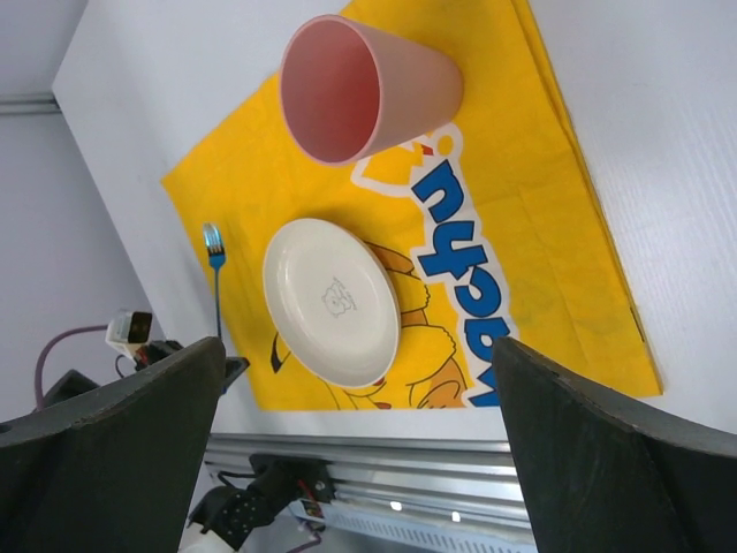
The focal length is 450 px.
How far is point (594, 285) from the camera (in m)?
0.338
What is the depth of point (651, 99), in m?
0.281
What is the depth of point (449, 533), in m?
0.533
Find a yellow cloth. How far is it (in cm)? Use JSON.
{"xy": [510, 150], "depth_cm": 34.3}
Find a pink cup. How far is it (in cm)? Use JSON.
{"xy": [364, 89], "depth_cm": 34.9}
